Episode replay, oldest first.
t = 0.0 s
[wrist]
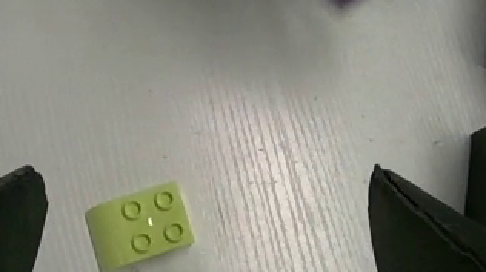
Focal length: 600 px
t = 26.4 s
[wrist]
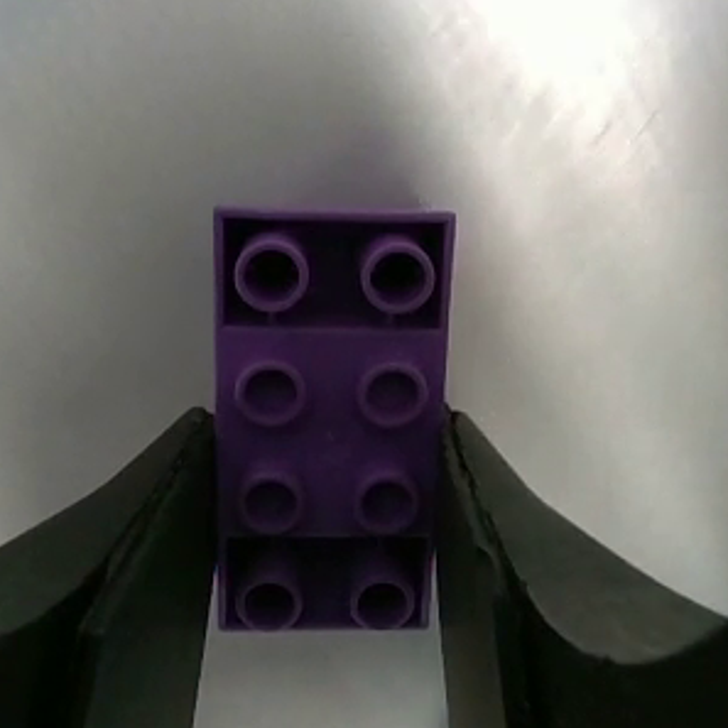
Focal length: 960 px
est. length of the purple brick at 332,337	61 mm
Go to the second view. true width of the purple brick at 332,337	31 mm
